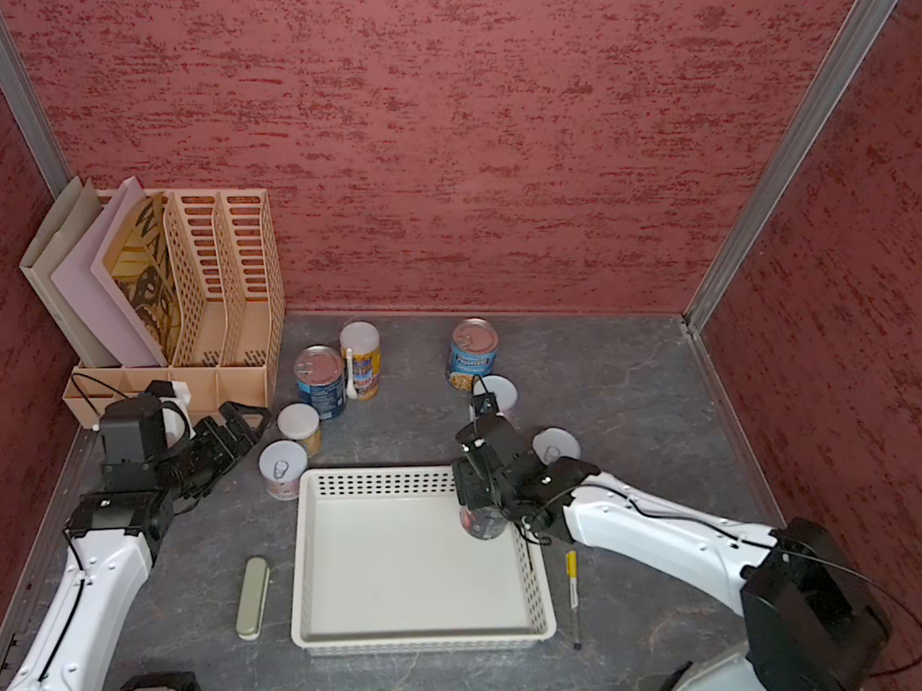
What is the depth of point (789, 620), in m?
0.430
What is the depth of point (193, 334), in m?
1.155
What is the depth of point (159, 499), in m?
0.603
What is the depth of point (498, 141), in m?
0.973
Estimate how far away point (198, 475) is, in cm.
70.3
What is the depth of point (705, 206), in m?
1.072
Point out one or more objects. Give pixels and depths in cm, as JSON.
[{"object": "beige oblong case", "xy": [257, 572], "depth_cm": 85.7}, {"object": "pink folder", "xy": [87, 278], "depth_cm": 88.1}, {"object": "beige folder", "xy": [77, 208], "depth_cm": 95.7}, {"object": "yellow black patterned magazine", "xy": [143, 261], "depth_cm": 100.4}, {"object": "yellow capped pen", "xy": [573, 557], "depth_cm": 89.9}]
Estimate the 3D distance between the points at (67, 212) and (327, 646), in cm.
76.3
